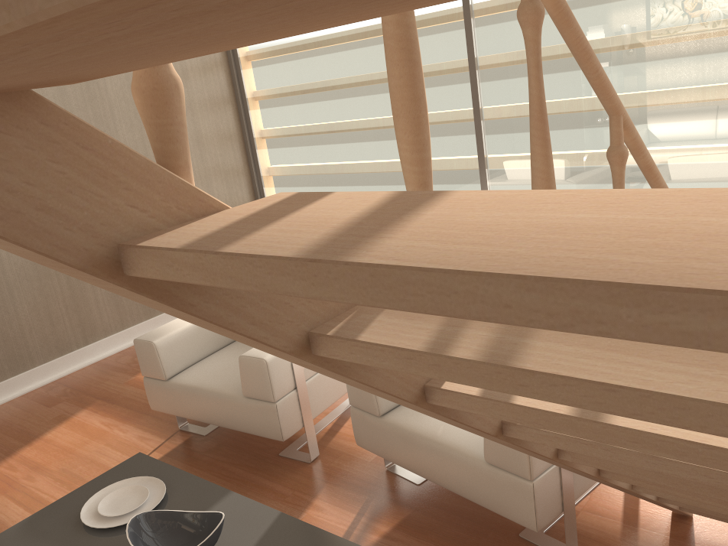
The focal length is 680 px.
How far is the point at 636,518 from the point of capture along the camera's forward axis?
240 cm

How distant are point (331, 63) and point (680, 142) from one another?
243cm

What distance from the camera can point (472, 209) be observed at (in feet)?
1.72

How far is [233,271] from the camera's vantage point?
0.51 meters

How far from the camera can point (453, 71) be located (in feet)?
14.0

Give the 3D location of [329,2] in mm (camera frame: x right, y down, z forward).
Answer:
(-13, -100, 250)

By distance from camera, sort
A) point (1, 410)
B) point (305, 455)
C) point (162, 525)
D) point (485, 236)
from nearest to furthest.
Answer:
point (485, 236) → point (162, 525) → point (305, 455) → point (1, 410)

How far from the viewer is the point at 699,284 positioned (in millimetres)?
308

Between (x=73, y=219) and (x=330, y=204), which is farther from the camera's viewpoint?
(x=330, y=204)

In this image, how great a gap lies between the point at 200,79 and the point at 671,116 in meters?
3.43

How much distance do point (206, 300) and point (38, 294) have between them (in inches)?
166

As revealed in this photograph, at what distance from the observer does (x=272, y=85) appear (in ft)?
17.3

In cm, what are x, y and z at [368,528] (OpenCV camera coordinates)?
(2, 96, 256)

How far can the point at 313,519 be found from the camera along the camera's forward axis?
8.74 ft

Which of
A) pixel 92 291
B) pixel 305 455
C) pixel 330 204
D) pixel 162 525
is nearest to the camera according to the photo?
pixel 330 204

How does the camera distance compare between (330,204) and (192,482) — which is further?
(192,482)

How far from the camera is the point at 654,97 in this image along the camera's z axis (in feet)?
11.7

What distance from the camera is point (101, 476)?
2.63 m

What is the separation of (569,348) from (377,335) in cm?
21

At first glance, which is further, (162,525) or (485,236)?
(162,525)

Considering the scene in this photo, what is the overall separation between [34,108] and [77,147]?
4 centimetres

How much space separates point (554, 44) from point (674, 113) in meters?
0.76

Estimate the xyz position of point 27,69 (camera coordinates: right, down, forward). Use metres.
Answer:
(-0.17, -0.10, 0.34)
